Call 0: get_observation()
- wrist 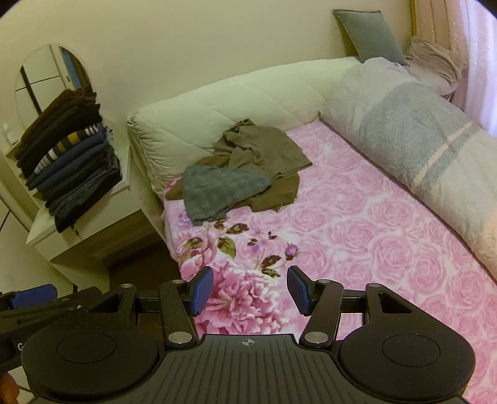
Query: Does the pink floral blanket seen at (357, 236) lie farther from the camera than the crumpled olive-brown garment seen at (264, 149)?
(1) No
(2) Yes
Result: 1
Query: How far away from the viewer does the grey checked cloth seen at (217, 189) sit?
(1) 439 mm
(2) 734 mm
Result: 2
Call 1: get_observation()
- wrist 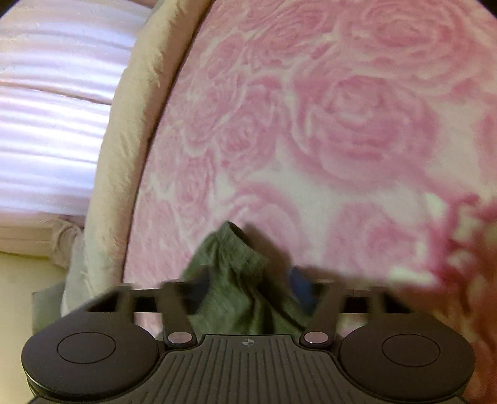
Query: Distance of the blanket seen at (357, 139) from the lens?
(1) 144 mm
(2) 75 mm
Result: 1
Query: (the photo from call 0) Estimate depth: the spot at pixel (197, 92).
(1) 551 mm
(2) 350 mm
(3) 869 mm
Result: 3
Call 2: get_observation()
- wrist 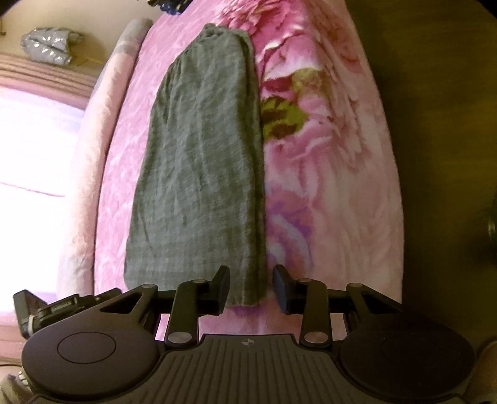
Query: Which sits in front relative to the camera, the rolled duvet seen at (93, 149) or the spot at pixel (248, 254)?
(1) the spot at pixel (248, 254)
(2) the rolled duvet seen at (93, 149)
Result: 1
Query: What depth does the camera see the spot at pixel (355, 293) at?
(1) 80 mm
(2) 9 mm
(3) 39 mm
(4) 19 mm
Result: 1
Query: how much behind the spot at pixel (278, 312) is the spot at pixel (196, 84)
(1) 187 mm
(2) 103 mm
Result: 2
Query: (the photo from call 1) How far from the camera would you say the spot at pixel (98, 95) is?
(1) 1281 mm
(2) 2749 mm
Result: 1
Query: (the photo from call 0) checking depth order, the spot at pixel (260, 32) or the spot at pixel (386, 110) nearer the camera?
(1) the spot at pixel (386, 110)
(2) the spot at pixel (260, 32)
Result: 1
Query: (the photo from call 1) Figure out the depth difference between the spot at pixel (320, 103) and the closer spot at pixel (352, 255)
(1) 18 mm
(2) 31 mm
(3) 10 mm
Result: 2
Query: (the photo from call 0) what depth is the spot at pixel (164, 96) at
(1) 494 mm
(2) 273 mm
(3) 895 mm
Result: 3
